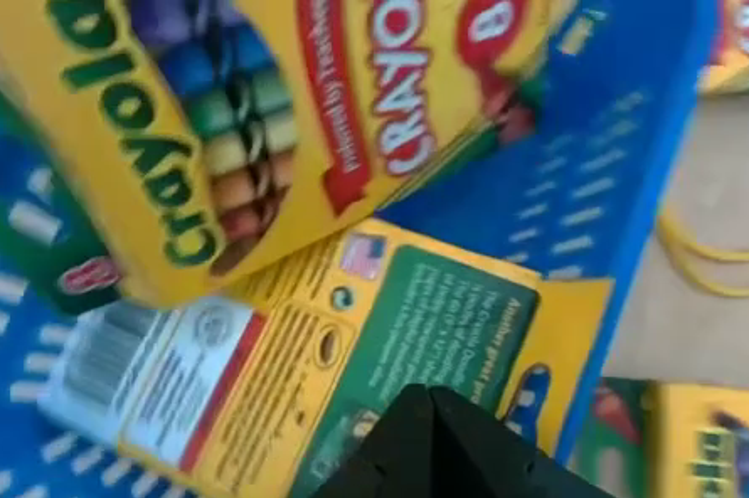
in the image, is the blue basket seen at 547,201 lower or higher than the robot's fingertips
In the image, the blue basket seen at 547,201 appears higher than the robot's fingertips.
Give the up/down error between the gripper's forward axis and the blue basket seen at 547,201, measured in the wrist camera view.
Around 3.6 centimetres up, I think.
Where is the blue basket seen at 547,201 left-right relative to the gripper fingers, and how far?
Best guess: 2.7 centimetres to the right.
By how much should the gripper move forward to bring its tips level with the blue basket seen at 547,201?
Around 2.5 centimetres to go.
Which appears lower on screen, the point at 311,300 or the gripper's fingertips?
The gripper's fingertips are lower in the image.
